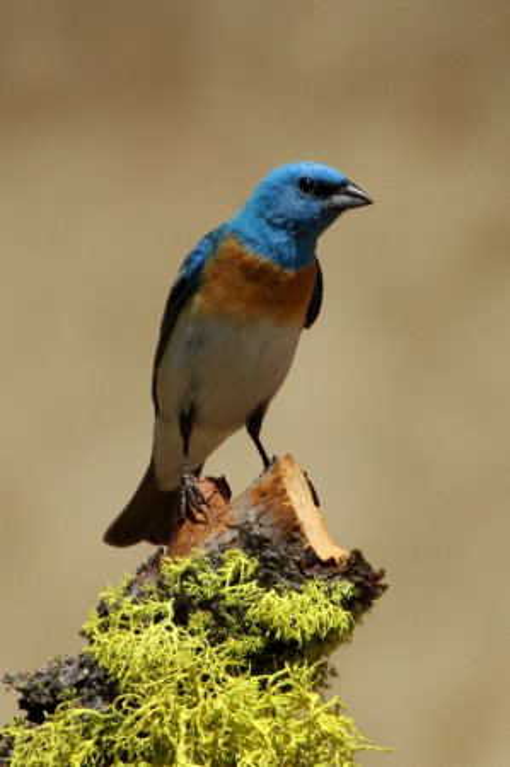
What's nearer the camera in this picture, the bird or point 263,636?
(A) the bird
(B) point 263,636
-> (B)
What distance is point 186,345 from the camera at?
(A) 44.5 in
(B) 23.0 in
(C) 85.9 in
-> (B)
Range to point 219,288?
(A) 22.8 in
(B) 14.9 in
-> (A)
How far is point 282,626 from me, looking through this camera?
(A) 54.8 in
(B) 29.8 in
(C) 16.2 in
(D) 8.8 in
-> (C)
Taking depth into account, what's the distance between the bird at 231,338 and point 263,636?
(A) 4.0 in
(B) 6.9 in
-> (B)
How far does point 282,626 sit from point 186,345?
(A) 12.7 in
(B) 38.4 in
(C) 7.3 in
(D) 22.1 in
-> (C)
